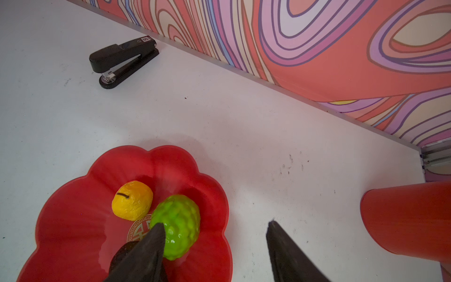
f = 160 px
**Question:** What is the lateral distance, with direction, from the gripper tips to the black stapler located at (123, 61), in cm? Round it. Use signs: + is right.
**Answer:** -19

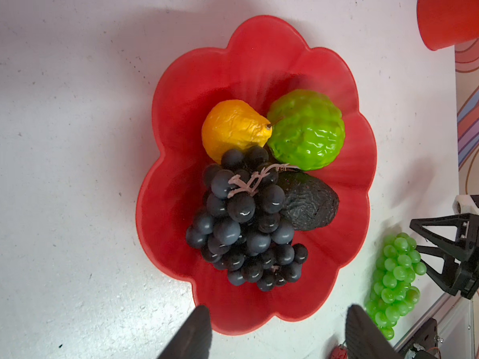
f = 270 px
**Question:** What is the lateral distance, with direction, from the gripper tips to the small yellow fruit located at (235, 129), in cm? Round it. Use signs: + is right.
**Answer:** -3

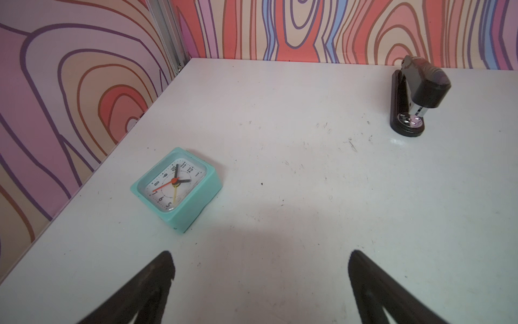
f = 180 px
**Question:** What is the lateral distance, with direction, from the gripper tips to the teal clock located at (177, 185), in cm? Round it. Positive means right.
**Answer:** -8

